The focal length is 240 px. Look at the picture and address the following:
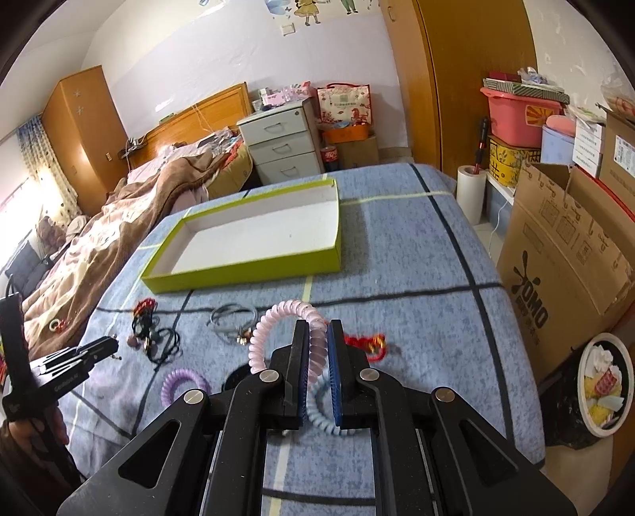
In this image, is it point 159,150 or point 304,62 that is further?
point 159,150

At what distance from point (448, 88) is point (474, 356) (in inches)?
38.80

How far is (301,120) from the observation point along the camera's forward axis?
44.90 inches

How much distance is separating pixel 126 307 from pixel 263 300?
0.245 metres

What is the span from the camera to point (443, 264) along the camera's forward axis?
0.210m

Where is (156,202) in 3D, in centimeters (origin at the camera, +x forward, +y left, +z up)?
(75.3, 59.7, 24.2)

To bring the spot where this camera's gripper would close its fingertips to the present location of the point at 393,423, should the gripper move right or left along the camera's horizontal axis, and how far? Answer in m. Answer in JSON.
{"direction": "right", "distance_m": 0.019}

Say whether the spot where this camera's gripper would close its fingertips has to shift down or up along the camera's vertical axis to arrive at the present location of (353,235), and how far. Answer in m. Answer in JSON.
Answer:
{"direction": "up", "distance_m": 0.073}

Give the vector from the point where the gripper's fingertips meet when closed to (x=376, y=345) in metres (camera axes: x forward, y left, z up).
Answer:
(0.036, -0.043, -0.020)

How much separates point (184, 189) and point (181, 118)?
4.023 ft

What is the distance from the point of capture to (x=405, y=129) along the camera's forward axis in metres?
1.481

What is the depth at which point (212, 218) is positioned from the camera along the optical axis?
37.7cm

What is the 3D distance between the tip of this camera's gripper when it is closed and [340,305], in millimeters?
83

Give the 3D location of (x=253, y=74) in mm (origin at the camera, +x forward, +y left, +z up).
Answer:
(1308, 447, 1379)

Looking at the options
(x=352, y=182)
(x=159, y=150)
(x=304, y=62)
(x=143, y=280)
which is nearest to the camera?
(x=143, y=280)

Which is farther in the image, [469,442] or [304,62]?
[304,62]

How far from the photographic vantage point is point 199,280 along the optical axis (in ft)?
0.858

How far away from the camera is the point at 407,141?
1523 mm

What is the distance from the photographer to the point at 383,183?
1.127ft

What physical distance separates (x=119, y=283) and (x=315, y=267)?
0.387 m

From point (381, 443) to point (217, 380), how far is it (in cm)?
17.8

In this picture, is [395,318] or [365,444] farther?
[395,318]

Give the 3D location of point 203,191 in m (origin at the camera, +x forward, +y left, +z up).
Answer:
(0.962, 0.493, 0.330)

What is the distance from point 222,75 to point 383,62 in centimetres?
116.2

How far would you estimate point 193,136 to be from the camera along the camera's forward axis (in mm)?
1577

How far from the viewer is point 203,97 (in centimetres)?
143.4

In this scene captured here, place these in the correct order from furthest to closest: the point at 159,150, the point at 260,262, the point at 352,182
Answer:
1. the point at 159,150
2. the point at 352,182
3. the point at 260,262
